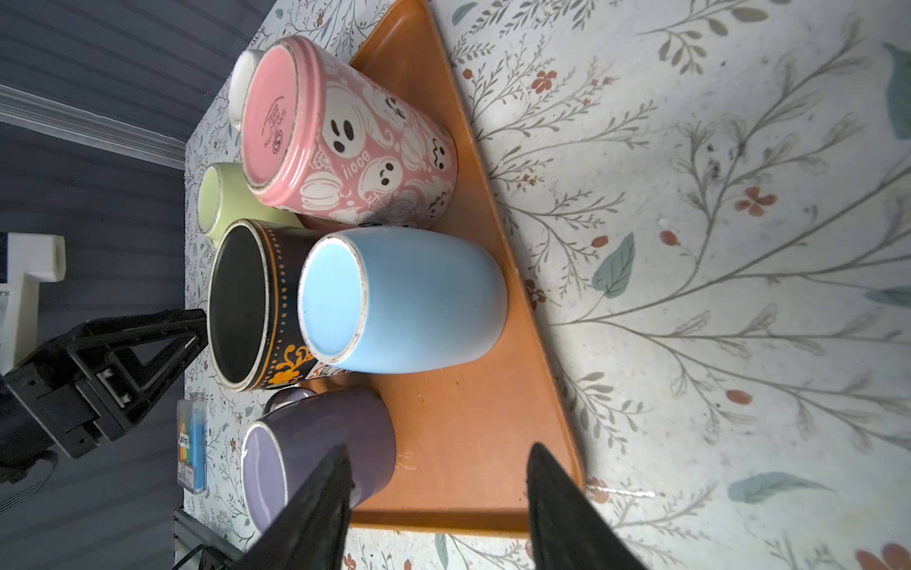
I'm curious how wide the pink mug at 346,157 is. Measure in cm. 8.1 cm
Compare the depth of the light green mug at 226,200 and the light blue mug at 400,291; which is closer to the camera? the light blue mug
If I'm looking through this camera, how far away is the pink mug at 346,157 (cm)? 16.7 cm
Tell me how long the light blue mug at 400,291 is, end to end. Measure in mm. 119 mm
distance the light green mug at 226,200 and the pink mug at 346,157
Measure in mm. 155 mm
